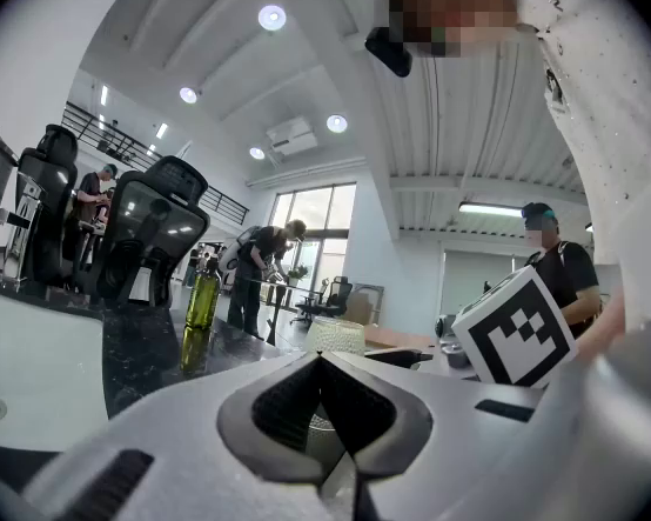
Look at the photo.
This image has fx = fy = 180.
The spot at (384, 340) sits 1194 mm from the camera.
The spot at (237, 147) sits 4850 mm from the camera.
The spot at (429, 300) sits 3499 mm from the camera.
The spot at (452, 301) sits 3258 mm from the camera.
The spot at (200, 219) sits 794 mm from the camera.
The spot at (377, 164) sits 2163 mm from the camera.
